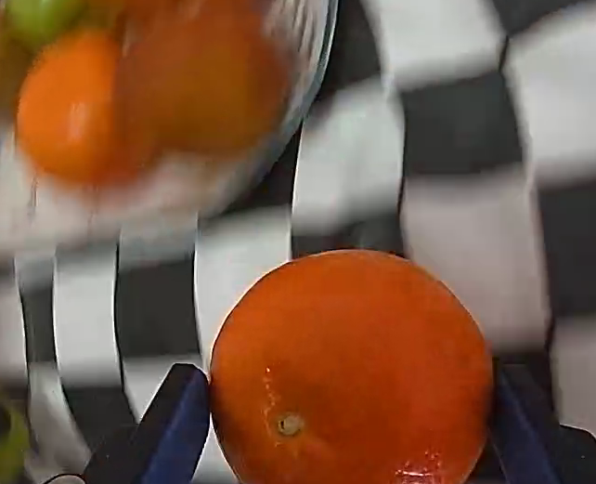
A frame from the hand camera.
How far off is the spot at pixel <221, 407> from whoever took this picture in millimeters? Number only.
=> 113
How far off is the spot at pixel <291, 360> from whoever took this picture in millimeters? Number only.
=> 103
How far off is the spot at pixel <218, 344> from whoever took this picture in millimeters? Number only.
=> 119
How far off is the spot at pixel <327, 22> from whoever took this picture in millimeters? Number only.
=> 174
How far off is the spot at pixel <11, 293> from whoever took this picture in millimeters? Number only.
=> 251
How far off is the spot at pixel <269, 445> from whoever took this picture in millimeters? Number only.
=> 102
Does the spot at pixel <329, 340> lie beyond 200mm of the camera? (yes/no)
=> No
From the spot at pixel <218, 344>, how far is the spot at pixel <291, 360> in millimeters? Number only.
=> 22
